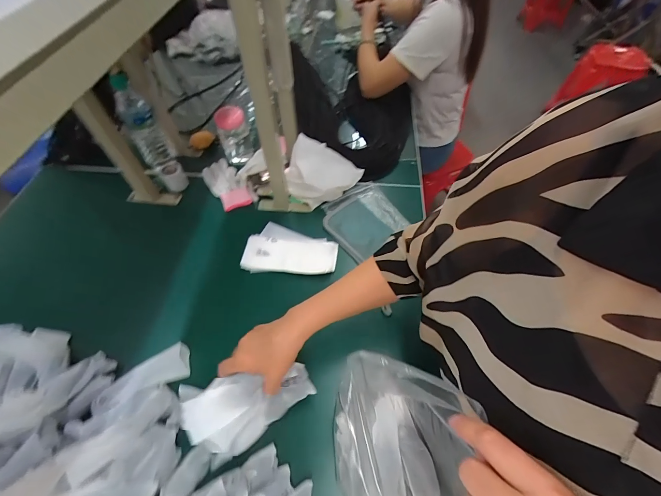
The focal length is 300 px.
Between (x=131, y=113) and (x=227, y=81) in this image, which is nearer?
(x=131, y=113)

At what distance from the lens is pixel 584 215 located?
0.179 metres

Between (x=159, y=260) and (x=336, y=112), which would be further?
(x=336, y=112)

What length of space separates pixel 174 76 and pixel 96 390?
0.891 metres

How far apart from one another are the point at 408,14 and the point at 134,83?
1129mm

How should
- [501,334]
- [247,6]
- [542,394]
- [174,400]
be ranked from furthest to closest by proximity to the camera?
[174,400]
[247,6]
[501,334]
[542,394]

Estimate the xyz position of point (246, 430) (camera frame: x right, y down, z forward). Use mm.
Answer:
(-119, 258, 425)

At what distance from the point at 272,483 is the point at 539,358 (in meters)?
0.388

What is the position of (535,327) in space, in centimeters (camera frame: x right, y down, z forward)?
(13.8, 5.4, 20.2)

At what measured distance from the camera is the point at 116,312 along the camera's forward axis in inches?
25.77

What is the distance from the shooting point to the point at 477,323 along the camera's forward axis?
0.252 metres

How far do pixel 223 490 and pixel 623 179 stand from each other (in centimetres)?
49.1

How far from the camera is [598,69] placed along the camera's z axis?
1939mm

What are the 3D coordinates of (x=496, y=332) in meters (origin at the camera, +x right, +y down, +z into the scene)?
(0.127, 0.065, 0.229)

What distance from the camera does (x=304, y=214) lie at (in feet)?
2.309

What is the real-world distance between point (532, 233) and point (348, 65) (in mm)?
1219

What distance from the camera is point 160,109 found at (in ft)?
2.507

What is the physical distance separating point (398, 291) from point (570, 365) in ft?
0.779

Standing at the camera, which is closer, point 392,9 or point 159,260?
point 159,260

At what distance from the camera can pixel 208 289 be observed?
70.9cm

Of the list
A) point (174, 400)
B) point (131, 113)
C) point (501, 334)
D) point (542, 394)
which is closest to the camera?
point (542, 394)

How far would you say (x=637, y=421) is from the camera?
0.156 meters

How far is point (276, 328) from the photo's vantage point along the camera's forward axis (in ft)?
1.335
